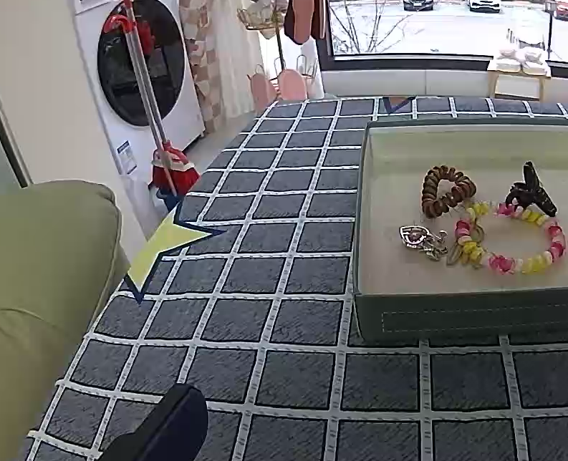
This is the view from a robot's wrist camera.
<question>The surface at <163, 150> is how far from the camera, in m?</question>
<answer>1.336</answer>
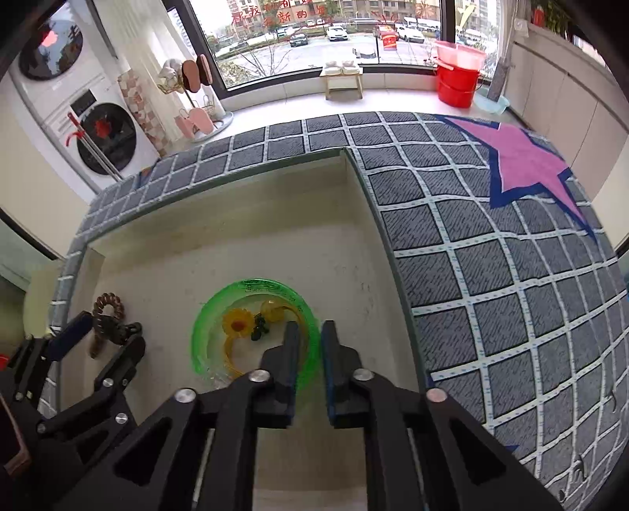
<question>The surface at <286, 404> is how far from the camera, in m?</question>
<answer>0.063</answer>
